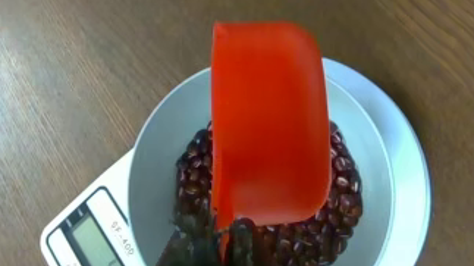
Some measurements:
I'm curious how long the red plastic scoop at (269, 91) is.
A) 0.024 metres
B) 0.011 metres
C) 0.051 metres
C
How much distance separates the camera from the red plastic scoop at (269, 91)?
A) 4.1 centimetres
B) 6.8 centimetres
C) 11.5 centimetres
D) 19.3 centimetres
C
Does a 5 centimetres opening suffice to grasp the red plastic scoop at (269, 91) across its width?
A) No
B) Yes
B
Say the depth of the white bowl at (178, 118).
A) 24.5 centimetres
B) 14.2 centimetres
A
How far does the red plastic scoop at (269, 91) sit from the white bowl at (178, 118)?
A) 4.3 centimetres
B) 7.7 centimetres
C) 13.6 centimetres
C
